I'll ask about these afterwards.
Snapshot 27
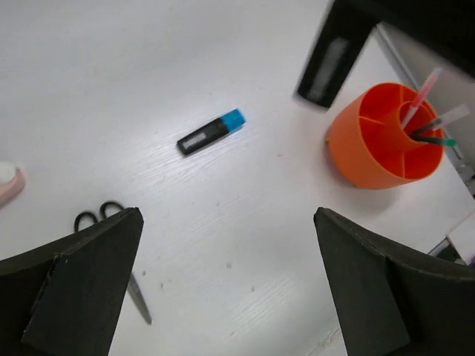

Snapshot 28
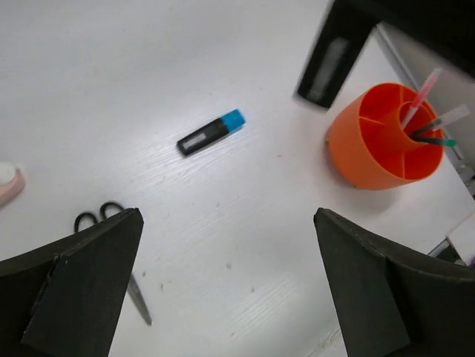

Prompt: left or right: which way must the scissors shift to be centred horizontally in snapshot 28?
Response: right

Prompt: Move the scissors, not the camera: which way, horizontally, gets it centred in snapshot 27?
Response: right

